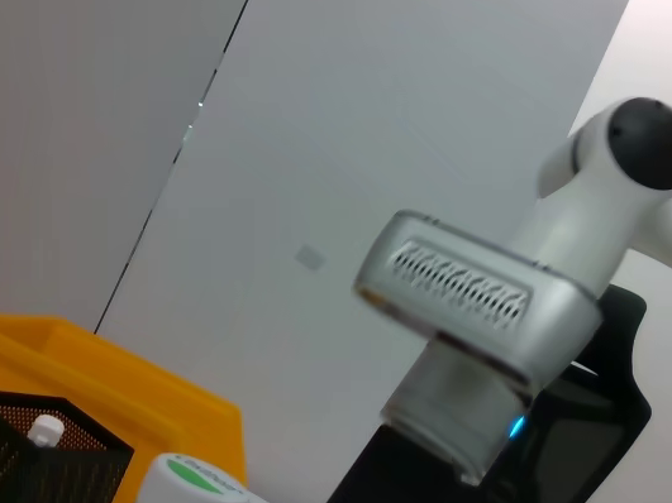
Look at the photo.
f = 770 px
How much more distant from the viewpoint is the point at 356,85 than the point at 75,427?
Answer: 424 mm
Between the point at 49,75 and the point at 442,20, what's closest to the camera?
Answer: the point at 49,75
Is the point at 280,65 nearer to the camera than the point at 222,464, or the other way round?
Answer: the point at 222,464
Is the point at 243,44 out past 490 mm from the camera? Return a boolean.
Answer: true
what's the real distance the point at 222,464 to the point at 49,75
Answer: 353 mm
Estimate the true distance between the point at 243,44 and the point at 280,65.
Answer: 51 mm
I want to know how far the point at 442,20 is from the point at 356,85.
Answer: 119 mm
